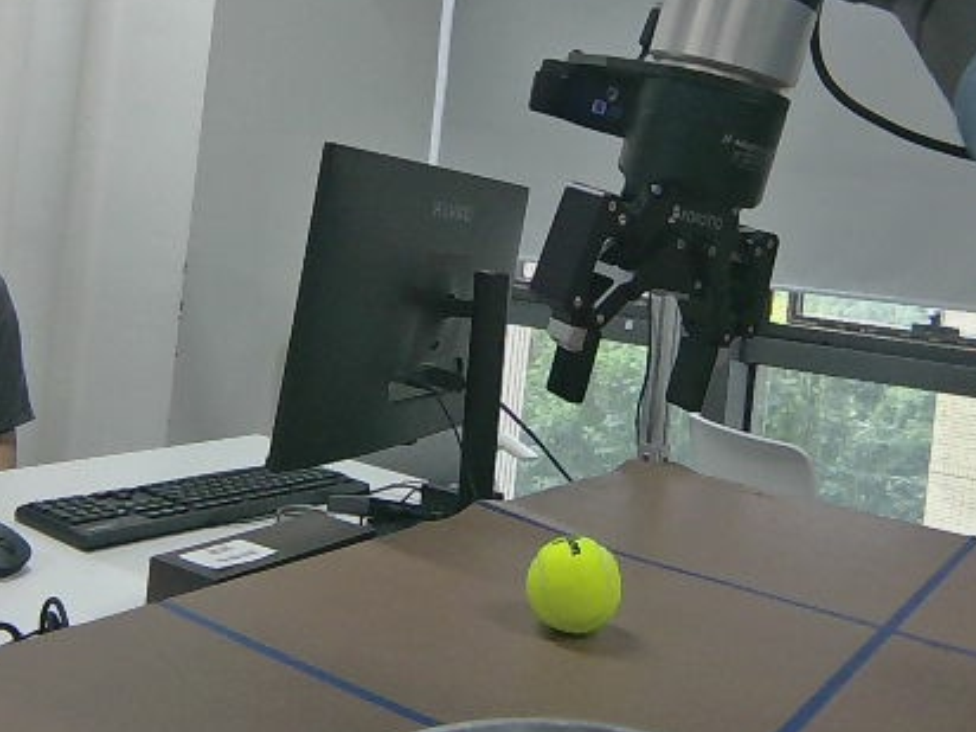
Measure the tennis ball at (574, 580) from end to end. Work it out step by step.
Physical size ≈ 6.4 cm
Edges: (574, 538), (574, 633)
Size in the image = 633 - 538 = 95 px
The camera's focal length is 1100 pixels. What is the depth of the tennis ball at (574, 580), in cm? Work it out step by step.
Distance from the camera = focal length · physical size / size in the image = 1100 · 6.4 / 95 = 74.1 cm
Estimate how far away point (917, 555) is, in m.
1.08
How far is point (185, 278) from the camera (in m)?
2.33
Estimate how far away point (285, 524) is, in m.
1.10
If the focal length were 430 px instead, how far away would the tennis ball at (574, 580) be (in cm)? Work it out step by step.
Distance from the camera = focal length · physical size / size in the image = 430 · 6.4 / 95 = 29.0 cm
